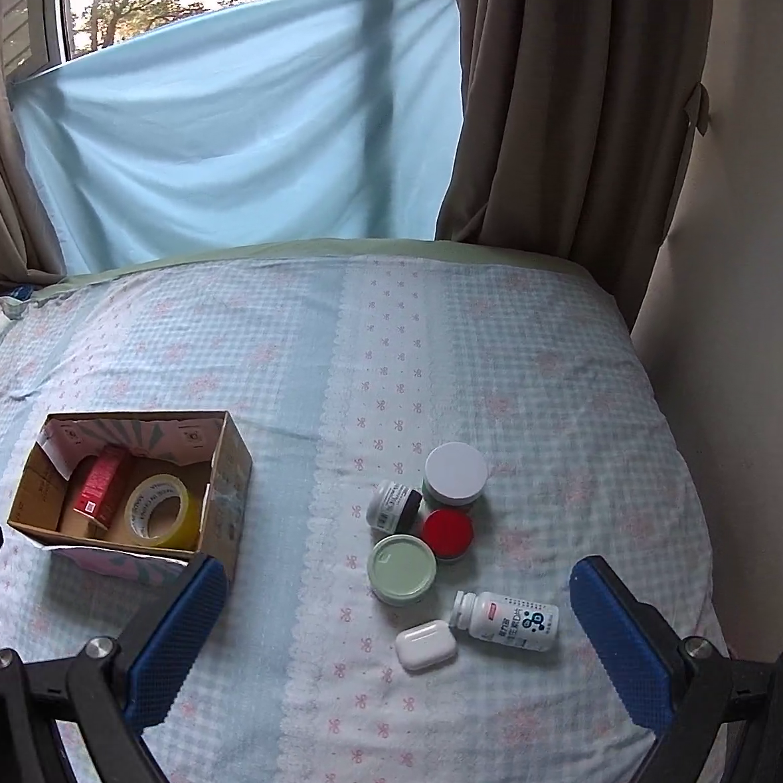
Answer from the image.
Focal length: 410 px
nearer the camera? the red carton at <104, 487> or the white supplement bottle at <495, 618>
the white supplement bottle
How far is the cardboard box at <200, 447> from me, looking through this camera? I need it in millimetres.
roughly 466 mm
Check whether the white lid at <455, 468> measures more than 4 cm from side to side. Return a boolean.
true
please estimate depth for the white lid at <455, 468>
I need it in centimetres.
roughly 43.8 cm
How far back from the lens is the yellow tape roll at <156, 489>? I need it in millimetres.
roughly 447 mm
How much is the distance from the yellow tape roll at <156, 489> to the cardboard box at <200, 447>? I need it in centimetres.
roughly 8.1 cm
